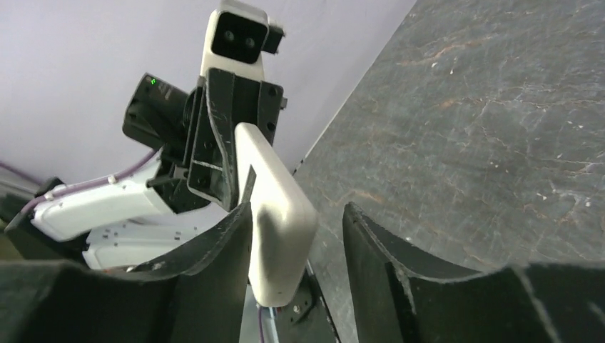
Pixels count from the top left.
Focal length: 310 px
- When you look at this picture and think about how far things are from the camera, which would you say is nearer, the point at 396,101 or the point at 533,71?
- The point at 533,71
- From the viewpoint of this shot, is the point at 566,98 under 0.6 meters away? True or false?
- True
- Now find how far the point at 566,98 is from the point at 122,187. Use m.
- 0.501 meters
- Are the camera and the point at 572,213 separated by more than 0.4 meters? True or false?
- False
- Along the viewing direction, how far away is the point at 385,279, in m?
- 0.074 meters
- Kindly provide the distance between the point at 533,71 and the point at 396,101. Use m.
- 0.210 meters
